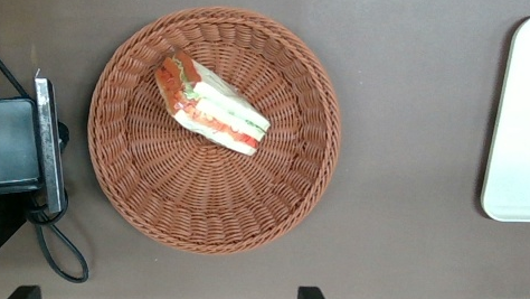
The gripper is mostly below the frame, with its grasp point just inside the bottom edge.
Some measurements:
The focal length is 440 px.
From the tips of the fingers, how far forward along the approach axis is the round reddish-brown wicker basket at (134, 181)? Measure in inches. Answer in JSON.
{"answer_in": 15.3}
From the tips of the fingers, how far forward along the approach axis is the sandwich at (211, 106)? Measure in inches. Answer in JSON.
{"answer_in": 11.0}
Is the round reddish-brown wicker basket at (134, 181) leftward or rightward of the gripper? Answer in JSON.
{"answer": "left"}
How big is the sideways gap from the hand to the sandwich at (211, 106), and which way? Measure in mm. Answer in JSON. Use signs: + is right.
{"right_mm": 20}
